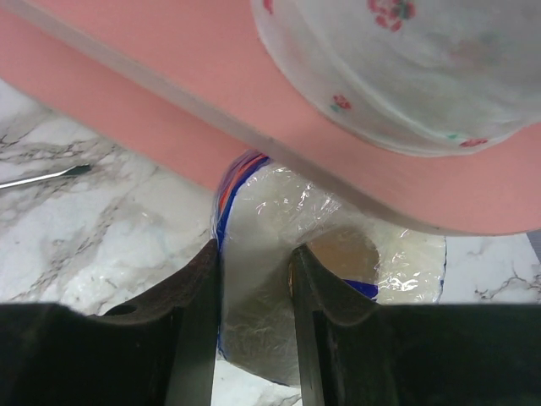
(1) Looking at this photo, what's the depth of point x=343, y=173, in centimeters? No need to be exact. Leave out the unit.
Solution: 11
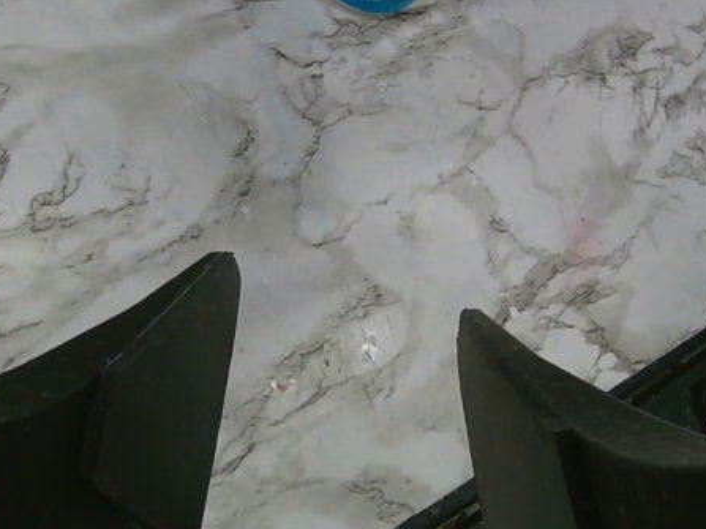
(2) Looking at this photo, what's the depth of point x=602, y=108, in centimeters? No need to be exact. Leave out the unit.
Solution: 40
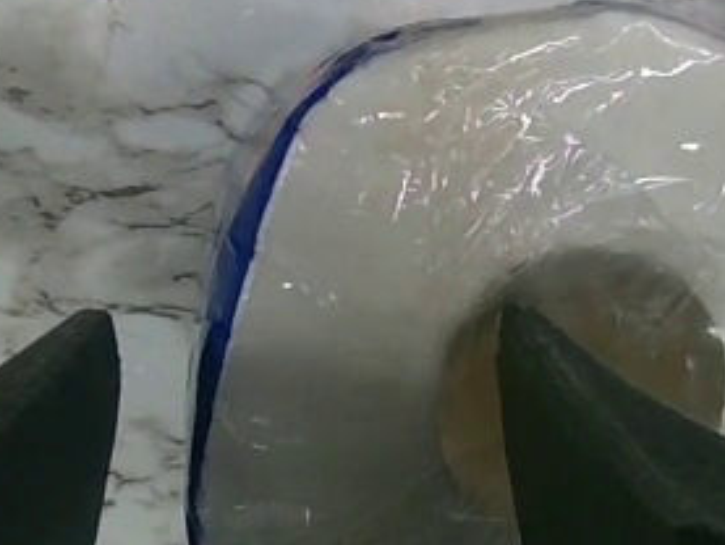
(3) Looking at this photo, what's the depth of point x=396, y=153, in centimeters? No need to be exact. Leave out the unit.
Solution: 13
